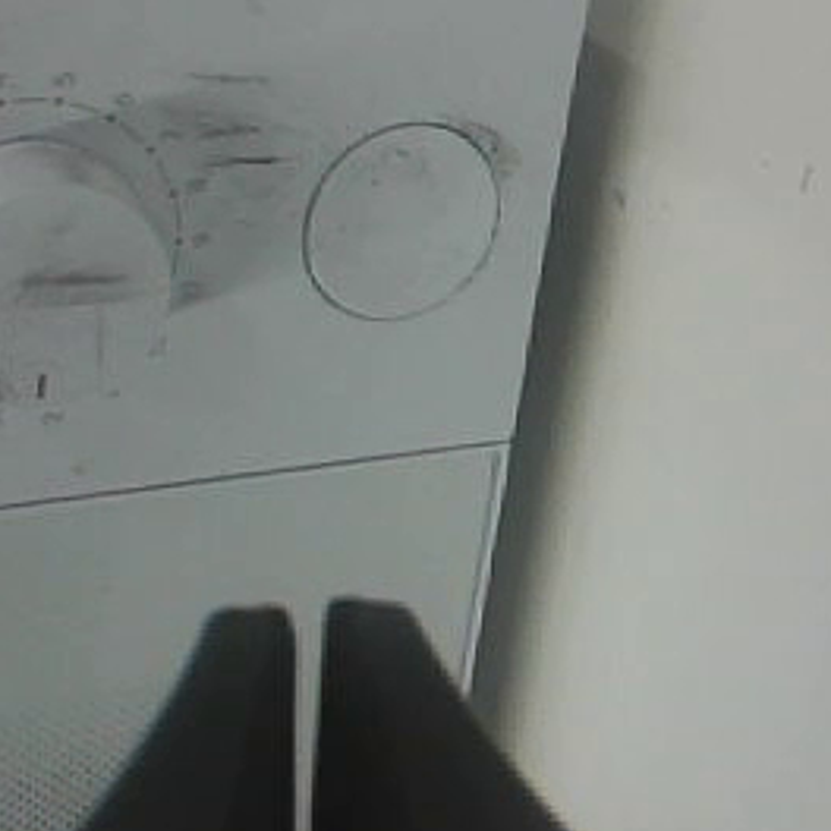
Is the breadth of the round button smaller than 2 inches?
A: No
B: Yes

B: Yes

From this vantage point, how far off is the round button?
A: 10.2 inches
B: 6.9 inches

A: 10.2 inches

